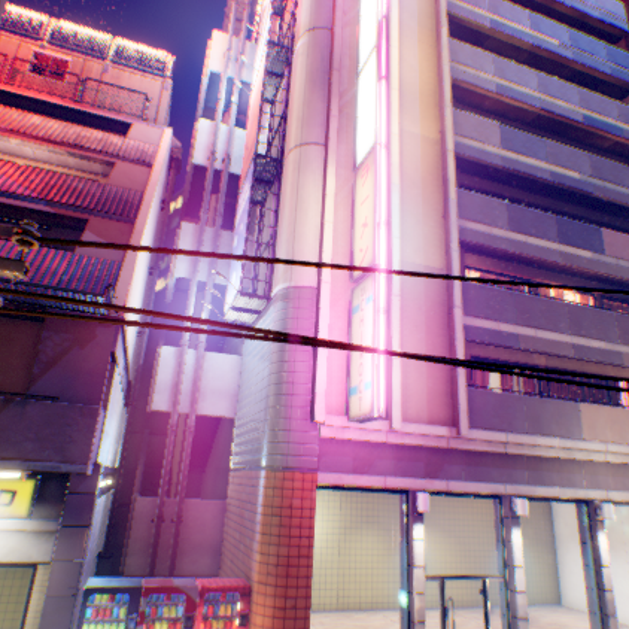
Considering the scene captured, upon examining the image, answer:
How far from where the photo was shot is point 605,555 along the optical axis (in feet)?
42.7

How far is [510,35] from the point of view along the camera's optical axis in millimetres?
18289

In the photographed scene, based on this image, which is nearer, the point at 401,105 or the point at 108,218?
the point at 108,218

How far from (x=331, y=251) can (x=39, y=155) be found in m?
10.2

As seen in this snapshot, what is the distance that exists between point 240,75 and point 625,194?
15577 mm

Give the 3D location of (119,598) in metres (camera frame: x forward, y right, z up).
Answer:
(9.72, -3.95, -5.77)

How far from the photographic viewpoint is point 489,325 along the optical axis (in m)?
13.8

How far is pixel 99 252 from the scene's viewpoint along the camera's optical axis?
36.8ft

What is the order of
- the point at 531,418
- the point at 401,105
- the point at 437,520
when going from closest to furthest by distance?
the point at 531,418, the point at 401,105, the point at 437,520

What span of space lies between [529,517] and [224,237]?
17791mm

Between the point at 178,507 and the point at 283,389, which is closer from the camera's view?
the point at 283,389

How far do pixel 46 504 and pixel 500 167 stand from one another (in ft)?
51.9

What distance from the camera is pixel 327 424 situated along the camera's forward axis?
11.3 meters

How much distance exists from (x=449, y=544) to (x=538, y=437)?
874 cm

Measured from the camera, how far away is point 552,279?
671 inches

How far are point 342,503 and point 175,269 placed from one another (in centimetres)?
1086

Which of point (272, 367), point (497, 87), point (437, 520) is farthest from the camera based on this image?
point (437, 520)

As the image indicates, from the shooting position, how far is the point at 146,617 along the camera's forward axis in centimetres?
973

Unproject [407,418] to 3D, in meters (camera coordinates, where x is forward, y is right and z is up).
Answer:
(12.20, 2.39, -2.64)

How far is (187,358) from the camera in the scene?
15.8m

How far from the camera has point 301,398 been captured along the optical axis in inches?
450

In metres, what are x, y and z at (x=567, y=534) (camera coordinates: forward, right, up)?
(20.59, 10.90, -9.47)

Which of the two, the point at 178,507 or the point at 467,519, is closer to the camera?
the point at 178,507
